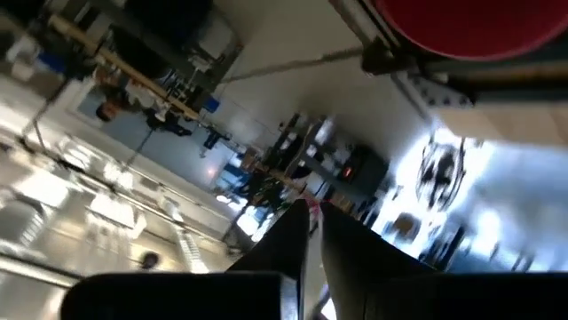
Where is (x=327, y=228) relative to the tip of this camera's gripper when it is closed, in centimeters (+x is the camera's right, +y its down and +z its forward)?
(0.2, 0.1, -2.3)

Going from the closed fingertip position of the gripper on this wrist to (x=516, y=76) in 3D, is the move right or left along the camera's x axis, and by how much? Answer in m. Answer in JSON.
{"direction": "right", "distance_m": 0.213}

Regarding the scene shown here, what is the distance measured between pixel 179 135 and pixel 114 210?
7.981ft

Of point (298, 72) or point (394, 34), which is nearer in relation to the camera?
point (394, 34)

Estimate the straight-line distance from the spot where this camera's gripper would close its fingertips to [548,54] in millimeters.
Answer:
260

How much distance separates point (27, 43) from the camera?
7.361 feet

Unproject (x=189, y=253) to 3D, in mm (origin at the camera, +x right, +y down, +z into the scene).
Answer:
(-1667, 1562, 4924)

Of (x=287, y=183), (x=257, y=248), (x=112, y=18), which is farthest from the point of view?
(x=287, y=183)

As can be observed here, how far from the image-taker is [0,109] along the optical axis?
412.7 cm

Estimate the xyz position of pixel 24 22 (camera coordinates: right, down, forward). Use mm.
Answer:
(-2006, -1070, 2184)

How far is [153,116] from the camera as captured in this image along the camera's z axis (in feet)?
8.633

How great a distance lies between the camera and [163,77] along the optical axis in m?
2.655

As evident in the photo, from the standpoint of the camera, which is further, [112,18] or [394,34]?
[112,18]

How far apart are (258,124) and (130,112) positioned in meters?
2.303

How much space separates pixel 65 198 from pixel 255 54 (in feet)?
11.164

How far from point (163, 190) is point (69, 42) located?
3259mm

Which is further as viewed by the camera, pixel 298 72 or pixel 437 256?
pixel 437 256

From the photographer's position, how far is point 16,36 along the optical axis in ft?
7.118

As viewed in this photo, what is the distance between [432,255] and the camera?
423.4 centimetres

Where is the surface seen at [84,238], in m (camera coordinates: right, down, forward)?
(-2.649, 0.996, 3.736)

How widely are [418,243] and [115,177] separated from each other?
5024 millimetres

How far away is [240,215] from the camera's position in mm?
5496

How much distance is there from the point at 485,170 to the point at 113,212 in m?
4.803

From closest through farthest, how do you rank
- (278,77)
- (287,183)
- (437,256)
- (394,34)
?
(394,34), (278,77), (287,183), (437,256)

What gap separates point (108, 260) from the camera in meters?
3.782

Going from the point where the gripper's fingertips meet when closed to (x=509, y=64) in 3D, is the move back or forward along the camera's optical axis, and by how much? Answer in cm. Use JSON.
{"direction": "forward", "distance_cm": 14.8}

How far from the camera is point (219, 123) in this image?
521.2 centimetres
